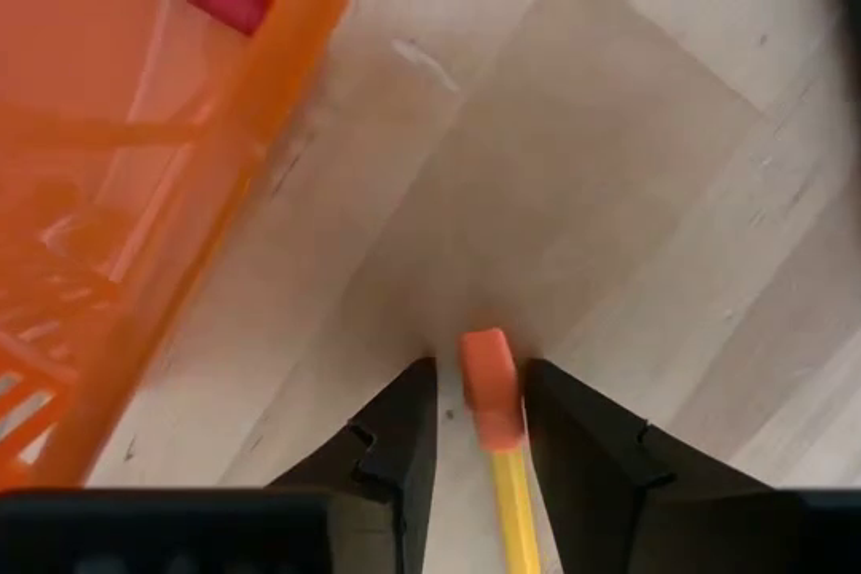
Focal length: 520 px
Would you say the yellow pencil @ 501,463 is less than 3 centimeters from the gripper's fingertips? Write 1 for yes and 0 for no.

1

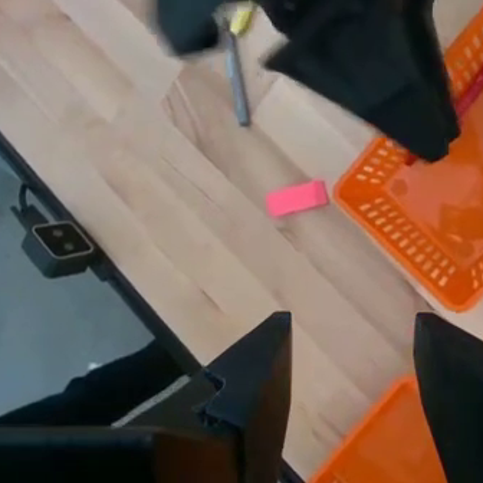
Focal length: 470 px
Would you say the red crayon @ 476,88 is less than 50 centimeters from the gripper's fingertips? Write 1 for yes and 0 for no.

1

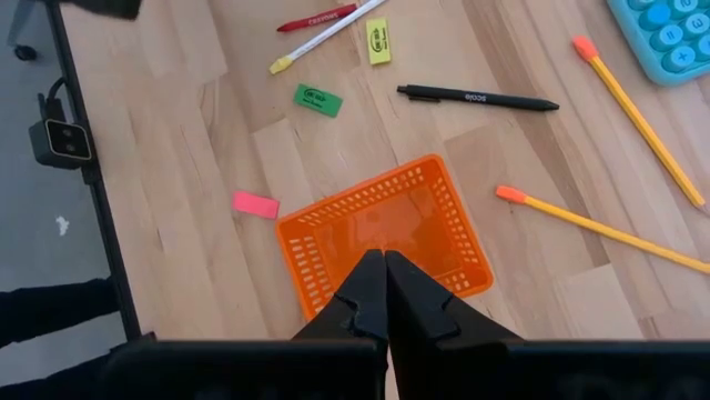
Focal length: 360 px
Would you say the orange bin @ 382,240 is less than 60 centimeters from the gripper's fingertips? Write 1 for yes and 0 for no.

1

